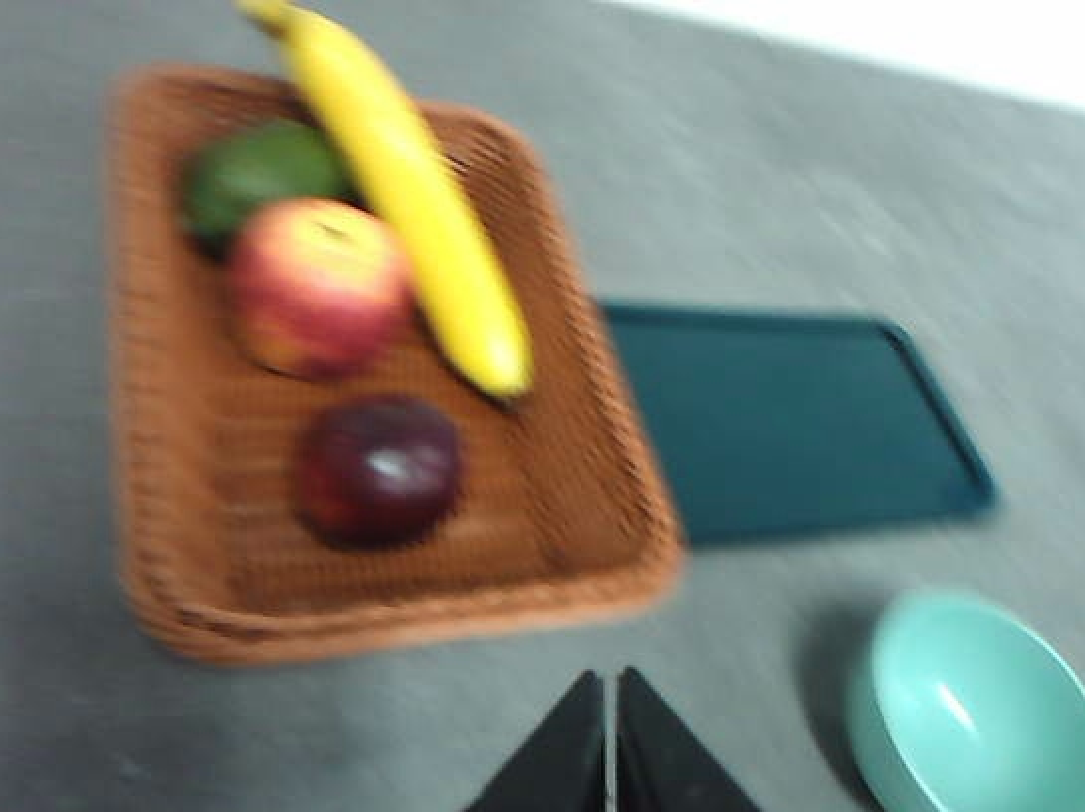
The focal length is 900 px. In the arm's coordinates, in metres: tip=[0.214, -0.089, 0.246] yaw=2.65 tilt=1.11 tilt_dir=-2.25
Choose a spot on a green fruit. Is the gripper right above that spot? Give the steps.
Green fruit: at (257, 176)
Going straight down, the gripper lands: below the picture
Gap right in the picture ≈ -0.109 m
Gap up in the picture ≈ 0.295 m
Picture right, in the arm's axes = (cos(yaw), sin(yaw)) = (cos(2.65), sin(2.65)) = (-0.882, 0.472)
Picture up, in the arm's axes = (-sin(yaw), cos(yaw)) = (-0.472, -0.882)
Move = gap right · picture right + gap up · picture up = -0.109 · (-0.882, 0.472) + 0.295 · (-0.472, -0.882) = (-0.043, -0.312) m
Target = tip + move = (0.214, -0.089) + (-0.043, -0.312) = (0.171, -0.401) m
Length of the move = √((-0.043)² + (-0.312)²) = 0.315 m
Lined up (within 0.02 m)? 0.315 ≥ 0.02, so no
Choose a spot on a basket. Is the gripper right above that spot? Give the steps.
Basket: at (576, 536)
Going straight down, the gripper lands: below the picture
Gap right in the picture ≈ 0.053 m
Gap up in the picture ≈ 0.179 m
Picture right, in the arm's axes = (cos(yaw), sin(yaw)) = (cos(2.65), sin(2.65)) = (-0.882, 0.472)
Picture up, in the arm's axes = (-sin(yaw), cos(yaw)) = (-0.472, -0.882)
Move = gap right · picture right + gap up · picture up = 0.053 · (-0.882, 0.472) + 0.179 · (-0.472, -0.882) = (-0.131, -0.133) m
Target = tip + move = (0.214, -0.089) + (-0.131, -0.133) = (0.083, -0.222) m
Length of the move = √((-0.131)² + (-0.133)²) = 0.187 m
Lined up (within 0.02 m)? 0.187 ≥ 0.02, so no
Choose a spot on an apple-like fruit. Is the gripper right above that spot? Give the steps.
Apple-like fruit: at (317, 285)
Going straight down, the gripper lands: below the picture
Gap right in the picture ≈ -0.073 m
Gap up in the picture ≈ 0.231 m
Picture right, in the arm's axes = (cos(yaw), sin(yaw)) = (cos(2.65), sin(2.65)) = (-0.882, 0.472)
Picture up, in the arm's axes = (-sin(yaw), cos(yaw)) = (-0.472, -0.882)
Move = gap right · picture right + gap up · picture up = -0.073 · (-0.882, 0.472) + 0.231 · (-0.472, -0.882) = (-0.045, -0.238) m
Target = tip + move = (0.214, -0.089) + (-0.045, -0.238) = (0.169, -0.327) m
Length of the move = √((-0.045)² + (-0.238)²) = 0.242 m
Lined up (within 0.02 m)? 0.242 ≥ 0.02, so no
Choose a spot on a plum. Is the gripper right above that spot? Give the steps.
Plum: at (379, 470)
Going straight down, the gripper lands: below the picture
Gap right in the picture ≈ -0.034 m
Gap up in the picture ≈ 0.155 m
Picture right, in the arm's axes = (cos(yaw), sin(yaw)) = (cos(2.65), sin(2.65)) = (-0.882, 0.472)
Picture up, in the arm's axes = (-sin(yaw), cos(yaw)) = (-0.472, -0.882)
Move = gap right · picture right + gap up · picture up = -0.034 · (-0.882, 0.472) + 0.155 · (-0.472, -0.882) = (-0.043, -0.153) m
Target = tip + move = (0.214, -0.089) + (-0.043, -0.153) = (0.171, -0.242) m
Length of the move = √((-0.043)² + (-0.153)²) = 0.159 m
Lined up (within 0.02 m)? 0.159 ≥ 0.02, so no
